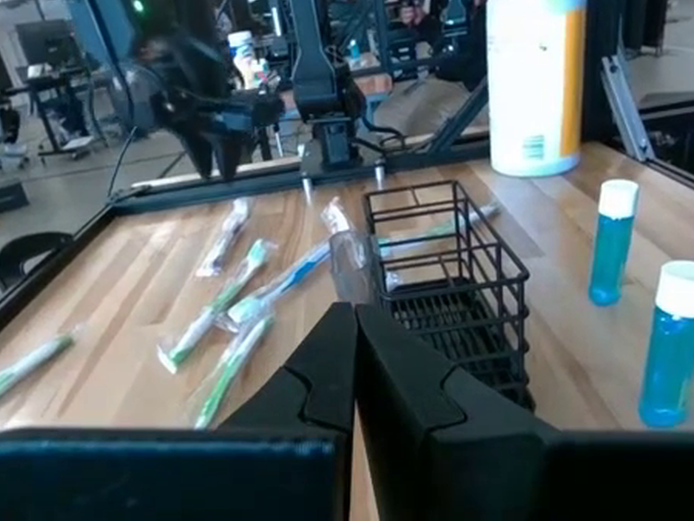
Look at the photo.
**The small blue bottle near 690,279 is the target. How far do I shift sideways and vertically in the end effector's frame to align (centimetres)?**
right 17.4 cm, then down 4.0 cm

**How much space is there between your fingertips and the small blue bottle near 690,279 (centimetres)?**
21.6 cm

